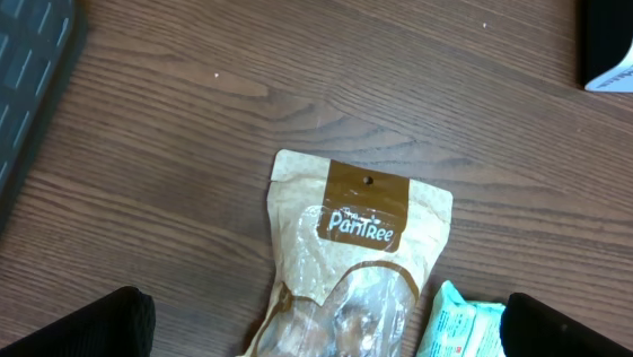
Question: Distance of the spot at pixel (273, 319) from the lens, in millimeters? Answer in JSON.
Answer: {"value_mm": 273}

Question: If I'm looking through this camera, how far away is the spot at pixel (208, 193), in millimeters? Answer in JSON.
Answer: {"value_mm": 300}

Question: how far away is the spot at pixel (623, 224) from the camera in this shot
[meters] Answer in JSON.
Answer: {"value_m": 0.330}

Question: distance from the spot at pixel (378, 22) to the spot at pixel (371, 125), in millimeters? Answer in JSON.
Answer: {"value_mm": 91}

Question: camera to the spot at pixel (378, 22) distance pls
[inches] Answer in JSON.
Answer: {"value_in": 12.5}

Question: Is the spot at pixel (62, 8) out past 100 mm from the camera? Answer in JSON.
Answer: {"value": true}

